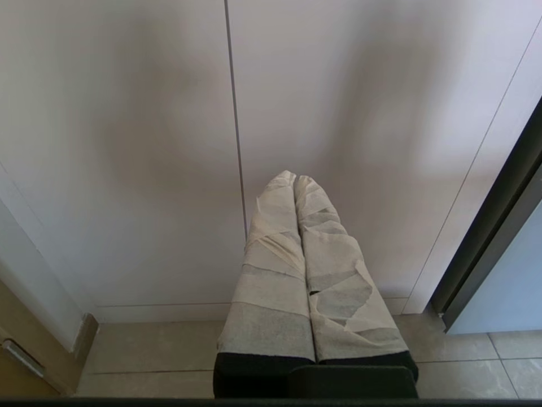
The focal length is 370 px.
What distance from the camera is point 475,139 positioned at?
695 mm

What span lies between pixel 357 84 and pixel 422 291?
70.8cm

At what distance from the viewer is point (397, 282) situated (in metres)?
1.02

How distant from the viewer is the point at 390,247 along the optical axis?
0.91m

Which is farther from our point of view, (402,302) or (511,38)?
(402,302)

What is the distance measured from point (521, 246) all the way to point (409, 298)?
37.2cm

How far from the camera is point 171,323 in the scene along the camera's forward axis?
110.9 cm

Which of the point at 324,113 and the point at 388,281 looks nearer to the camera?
the point at 324,113

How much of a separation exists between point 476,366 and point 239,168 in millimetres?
892

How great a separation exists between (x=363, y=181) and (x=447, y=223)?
10.23 inches

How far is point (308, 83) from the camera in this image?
59.5cm

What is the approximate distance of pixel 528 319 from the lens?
1.03 metres

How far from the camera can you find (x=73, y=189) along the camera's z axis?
28.01 inches

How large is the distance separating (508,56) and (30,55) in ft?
2.37

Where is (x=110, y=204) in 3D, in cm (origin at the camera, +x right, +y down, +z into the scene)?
(-33.0, 0.2, 74.9)

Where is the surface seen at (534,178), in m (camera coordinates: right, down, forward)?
(0.498, -0.048, 0.713)

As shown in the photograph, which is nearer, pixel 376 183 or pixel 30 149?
pixel 30 149

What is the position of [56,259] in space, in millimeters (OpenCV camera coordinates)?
(-507, 130, 852)

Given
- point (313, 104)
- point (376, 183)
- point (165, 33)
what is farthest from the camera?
point (376, 183)

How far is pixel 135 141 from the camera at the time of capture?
0.65 m

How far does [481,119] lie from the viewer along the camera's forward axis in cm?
66.5

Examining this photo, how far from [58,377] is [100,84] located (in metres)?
0.73

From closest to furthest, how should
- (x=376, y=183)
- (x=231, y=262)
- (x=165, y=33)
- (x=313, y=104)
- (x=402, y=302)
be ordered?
(x=165, y=33) → (x=313, y=104) → (x=376, y=183) → (x=231, y=262) → (x=402, y=302)
